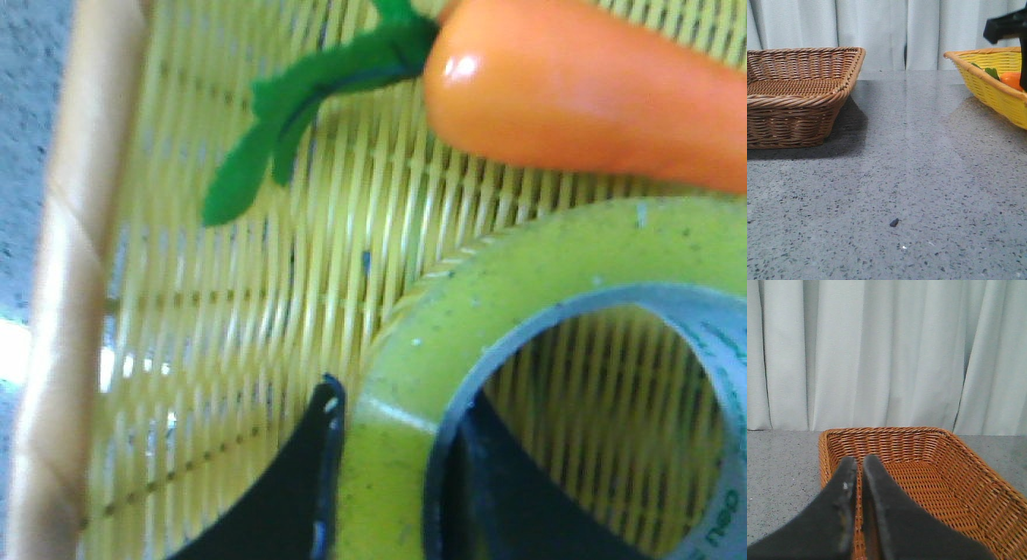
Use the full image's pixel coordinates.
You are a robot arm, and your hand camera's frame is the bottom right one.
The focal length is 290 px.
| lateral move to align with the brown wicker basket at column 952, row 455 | Right: 16.2 centimeters. |
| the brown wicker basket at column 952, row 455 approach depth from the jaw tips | 32.9 centimeters. |
